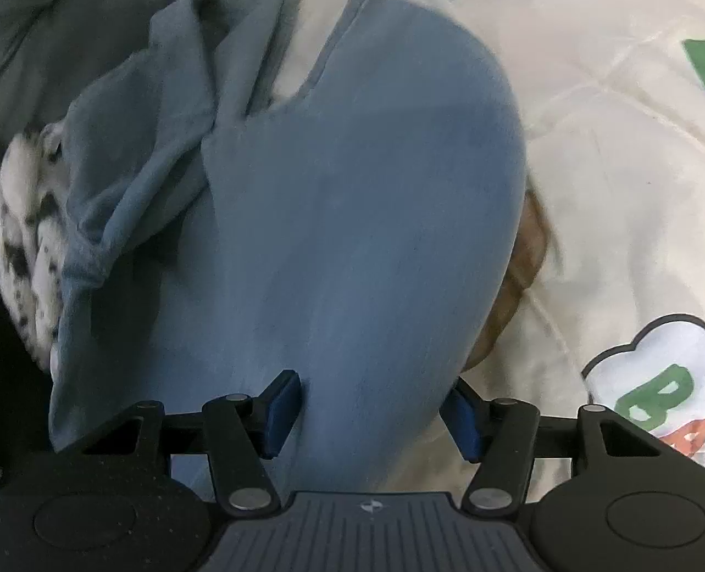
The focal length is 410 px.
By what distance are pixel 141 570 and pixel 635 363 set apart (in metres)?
0.22

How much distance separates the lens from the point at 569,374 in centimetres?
19.6

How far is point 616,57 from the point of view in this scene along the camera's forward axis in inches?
6.72

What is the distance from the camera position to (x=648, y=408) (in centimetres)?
16.7

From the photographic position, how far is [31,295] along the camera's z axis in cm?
40.4

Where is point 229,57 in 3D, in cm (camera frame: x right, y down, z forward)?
(-11.6, -20.9, 32.2)

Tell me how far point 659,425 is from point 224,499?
215 mm

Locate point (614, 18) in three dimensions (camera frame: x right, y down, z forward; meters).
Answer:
(0.153, -0.161, 0.166)

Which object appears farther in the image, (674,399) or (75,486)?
(674,399)

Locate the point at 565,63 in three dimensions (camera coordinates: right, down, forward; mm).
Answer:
(123, -132, 190)

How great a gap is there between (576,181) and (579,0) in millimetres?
122

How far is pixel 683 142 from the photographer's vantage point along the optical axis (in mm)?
154

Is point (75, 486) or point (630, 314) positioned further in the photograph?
point (630, 314)

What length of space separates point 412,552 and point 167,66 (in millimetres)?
394

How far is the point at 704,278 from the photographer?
15.2cm

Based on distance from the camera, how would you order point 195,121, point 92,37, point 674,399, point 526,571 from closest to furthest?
point 526,571, point 674,399, point 195,121, point 92,37

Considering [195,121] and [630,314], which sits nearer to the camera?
[630,314]

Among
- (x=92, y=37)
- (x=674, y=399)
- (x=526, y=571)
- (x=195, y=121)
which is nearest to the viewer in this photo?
(x=526, y=571)

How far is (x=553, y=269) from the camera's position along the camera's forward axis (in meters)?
0.20

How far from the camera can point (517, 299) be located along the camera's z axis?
21.6cm

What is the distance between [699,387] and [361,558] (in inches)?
8.21

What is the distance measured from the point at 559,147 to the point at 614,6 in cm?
10.6

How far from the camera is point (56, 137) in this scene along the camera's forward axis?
464 mm
